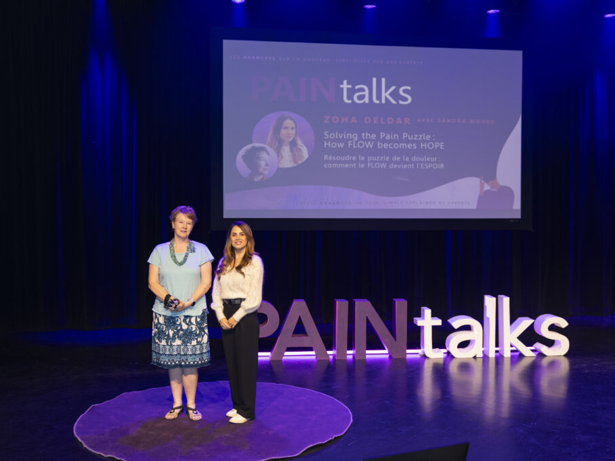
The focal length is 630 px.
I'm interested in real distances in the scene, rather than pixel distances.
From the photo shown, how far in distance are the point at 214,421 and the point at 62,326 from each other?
341 centimetres

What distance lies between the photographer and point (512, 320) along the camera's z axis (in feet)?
23.8

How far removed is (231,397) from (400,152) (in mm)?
3429

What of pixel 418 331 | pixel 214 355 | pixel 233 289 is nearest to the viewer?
pixel 233 289

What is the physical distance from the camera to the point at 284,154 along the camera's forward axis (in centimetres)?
622

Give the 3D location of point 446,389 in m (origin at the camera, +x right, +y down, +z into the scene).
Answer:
(0.99, 1.13, 4.47)

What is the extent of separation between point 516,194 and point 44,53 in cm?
504

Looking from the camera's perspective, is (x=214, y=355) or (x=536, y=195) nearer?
(x=214, y=355)

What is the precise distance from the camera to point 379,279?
7.10 m

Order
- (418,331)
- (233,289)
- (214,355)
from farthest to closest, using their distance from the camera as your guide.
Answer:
(418,331)
(214,355)
(233,289)

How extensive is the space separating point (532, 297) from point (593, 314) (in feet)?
2.59

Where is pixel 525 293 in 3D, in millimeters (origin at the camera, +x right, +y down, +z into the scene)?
(2572, 740, 7407)

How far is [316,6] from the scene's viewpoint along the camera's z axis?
265 inches

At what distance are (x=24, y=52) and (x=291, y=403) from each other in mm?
4638

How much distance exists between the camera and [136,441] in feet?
11.1

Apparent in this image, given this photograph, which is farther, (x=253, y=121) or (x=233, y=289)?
(x=253, y=121)

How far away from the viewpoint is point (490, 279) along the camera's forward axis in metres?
7.32

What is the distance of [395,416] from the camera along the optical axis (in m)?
3.88

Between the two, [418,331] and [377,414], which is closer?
[377,414]

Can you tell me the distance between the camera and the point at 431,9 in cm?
693

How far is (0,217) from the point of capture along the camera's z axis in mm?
6423

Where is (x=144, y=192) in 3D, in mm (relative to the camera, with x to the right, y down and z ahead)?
(-1708, -402, 6579)

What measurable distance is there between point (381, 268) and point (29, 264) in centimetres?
375
